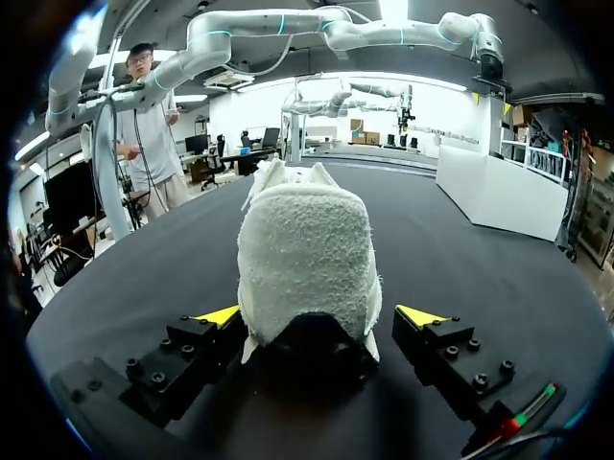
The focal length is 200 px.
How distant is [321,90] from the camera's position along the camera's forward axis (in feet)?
5.729

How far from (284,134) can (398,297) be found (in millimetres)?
2305

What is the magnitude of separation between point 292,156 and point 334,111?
0.820m

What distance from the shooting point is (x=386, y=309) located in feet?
0.530

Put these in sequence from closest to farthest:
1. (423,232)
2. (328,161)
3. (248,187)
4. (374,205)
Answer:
(423,232) → (374,205) → (248,187) → (328,161)

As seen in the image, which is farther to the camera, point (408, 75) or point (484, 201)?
point (408, 75)

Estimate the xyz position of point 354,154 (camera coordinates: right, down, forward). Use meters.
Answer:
(0.241, -0.593, 1.374)

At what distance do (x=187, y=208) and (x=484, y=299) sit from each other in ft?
1.855

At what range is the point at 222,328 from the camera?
0.258 feet

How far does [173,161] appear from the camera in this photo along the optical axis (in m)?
0.995

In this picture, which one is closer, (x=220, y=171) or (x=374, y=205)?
(x=374, y=205)

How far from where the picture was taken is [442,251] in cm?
23.9

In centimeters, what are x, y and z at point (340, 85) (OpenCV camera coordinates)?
(13.8, -110.7, 117.9)

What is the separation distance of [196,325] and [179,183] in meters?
1.392

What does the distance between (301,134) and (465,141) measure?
3.251 metres

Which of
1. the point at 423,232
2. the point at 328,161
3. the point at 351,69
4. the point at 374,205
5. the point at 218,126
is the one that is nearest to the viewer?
the point at 423,232

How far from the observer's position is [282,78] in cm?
390.2

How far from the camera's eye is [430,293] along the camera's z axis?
0.567 feet

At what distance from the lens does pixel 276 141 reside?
7.348 feet

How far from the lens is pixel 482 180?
0.281 meters

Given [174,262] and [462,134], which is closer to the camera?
[174,262]

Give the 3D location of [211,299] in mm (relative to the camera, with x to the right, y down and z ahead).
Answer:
(-105, 61, 166)

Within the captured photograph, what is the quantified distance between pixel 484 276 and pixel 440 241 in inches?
3.50
